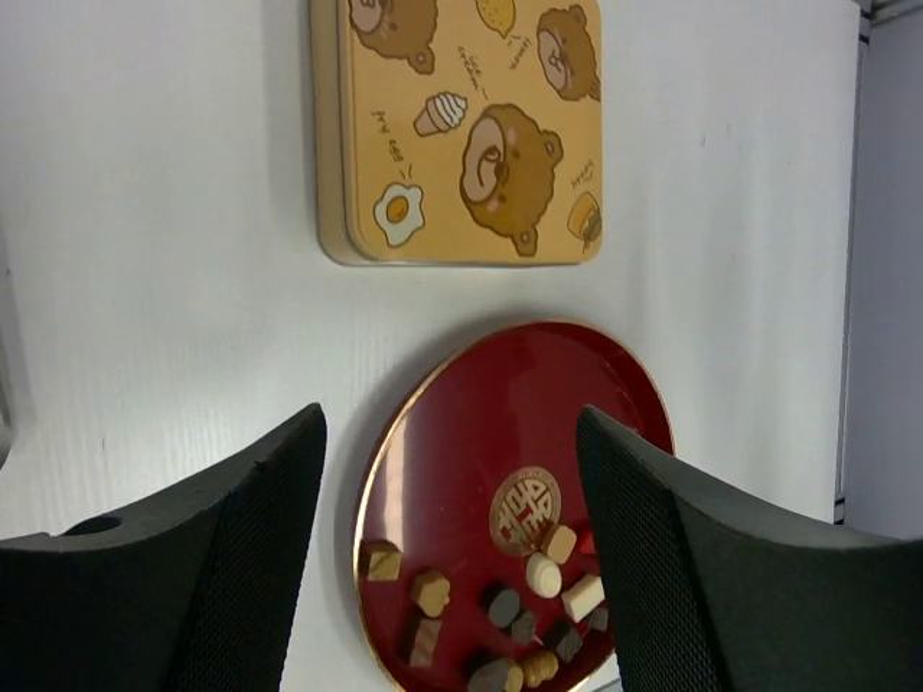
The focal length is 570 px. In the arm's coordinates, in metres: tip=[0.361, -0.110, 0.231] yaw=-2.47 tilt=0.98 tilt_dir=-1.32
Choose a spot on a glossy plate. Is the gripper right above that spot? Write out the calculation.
Glossy plate: at (472, 472)
Going straight down, the gripper lands at: (262, 374)
Offset right in the image ≈ 0.148 m
Offset up in the image ≈ -0.076 m
Image right, in the arm's axes = (cos(yaw), sin(yaw)) = (cos(-2.47), sin(-2.47)) = (-0.783, -0.622)
Image up, in the arm's axes = (-sin(yaw), cos(yaw)) = (0.622, -0.783)
Move = offset right × image right + offset up × image up = 0.148 × (-0.783, -0.622) + (-0.076) × (0.622, -0.783) = (-0.163, -0.033) m
Goal = tip + move = (0.361, -0.110) + (-0.163, -0.033) = (0.198, -0.143) m
Length of the move = √((-0.163)² + (-0.033)²) = 0.166 m
Lined up (within 0.02 m)? 0.166 ≥ 0.02, so no
